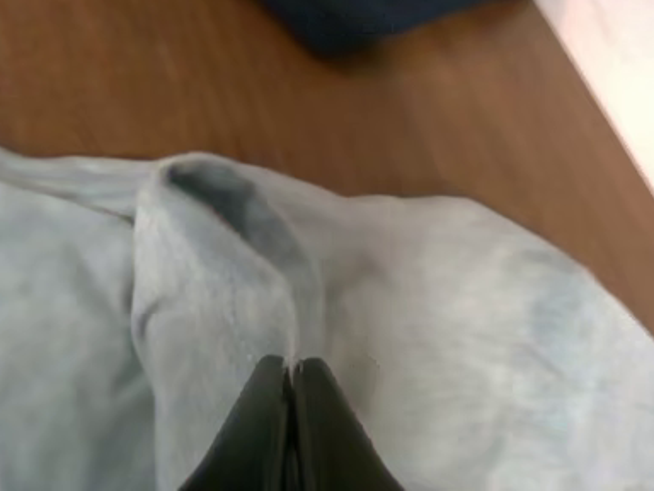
hand lateral shift for the fabric at <24, 311>: 6.1 centimeters left
end effector approach distance the fabric at <24, 311>: 3.0 centimeters
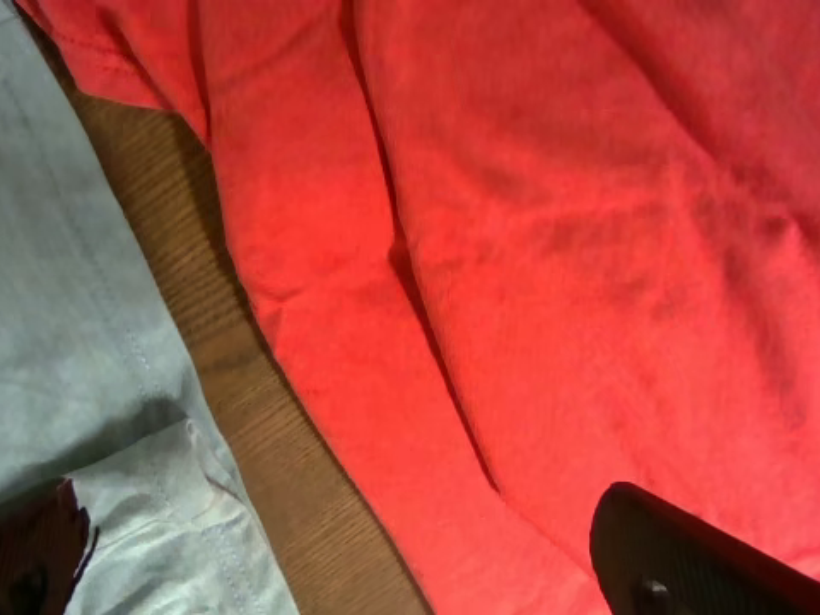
hand lateral shift for the red garment at <617, 152>: 10.2 centimeters right
end effector approach distance the red garment at <617, 152>: 13.5 centimeters
